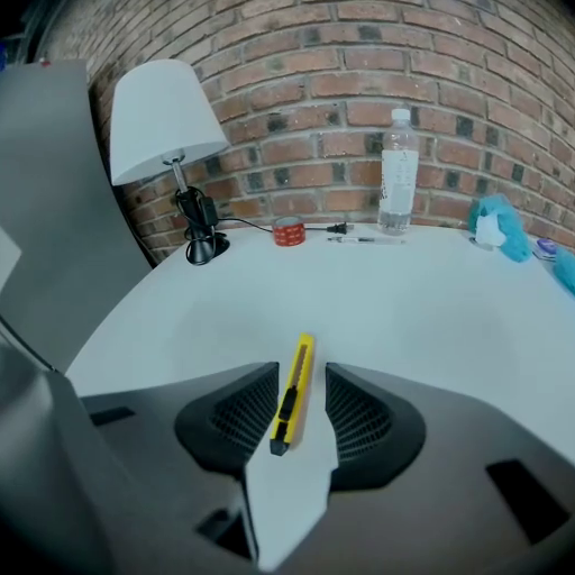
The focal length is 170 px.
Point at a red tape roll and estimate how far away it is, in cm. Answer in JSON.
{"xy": [289, 233], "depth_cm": 30.0}
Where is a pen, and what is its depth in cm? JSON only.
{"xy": [354, 239], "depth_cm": 30.0}
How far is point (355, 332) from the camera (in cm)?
16.3
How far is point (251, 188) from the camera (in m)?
0.364
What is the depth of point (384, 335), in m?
0.156
